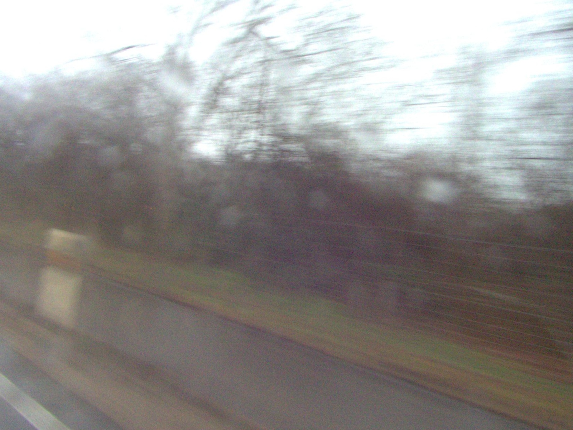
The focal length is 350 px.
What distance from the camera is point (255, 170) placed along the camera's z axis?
31.0 feet

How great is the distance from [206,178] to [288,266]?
1188 centimetres

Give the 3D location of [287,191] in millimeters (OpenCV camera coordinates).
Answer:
(26, -516, 8060)

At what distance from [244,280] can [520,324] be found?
6.17 m

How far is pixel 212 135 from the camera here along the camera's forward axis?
659 inches

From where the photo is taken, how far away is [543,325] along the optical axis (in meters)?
6.02

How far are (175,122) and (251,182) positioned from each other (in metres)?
2.95

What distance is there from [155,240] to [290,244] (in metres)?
4.29

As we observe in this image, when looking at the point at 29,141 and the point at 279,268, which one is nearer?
the point at 279,268

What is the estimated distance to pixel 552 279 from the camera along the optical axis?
244 inches

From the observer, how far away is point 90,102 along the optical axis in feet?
40.5

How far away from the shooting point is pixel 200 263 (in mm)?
10409

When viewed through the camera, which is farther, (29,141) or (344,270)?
(29,141)

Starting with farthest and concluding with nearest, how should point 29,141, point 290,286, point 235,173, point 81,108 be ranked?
point 29,141, point 81,108, point 235,173, point 290,286

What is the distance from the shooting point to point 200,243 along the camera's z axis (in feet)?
34.9

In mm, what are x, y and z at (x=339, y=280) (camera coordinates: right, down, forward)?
(1409, 1674, 9274)

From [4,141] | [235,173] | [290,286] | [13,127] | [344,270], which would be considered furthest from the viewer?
[13,127]

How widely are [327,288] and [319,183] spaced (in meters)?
2.52

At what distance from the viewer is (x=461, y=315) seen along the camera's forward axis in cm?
682

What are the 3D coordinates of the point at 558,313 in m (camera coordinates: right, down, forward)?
(4.69, 1.62, 5.92)

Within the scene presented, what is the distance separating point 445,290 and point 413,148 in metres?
3.15

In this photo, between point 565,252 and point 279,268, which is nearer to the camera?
point 565,252

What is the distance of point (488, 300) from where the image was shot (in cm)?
682
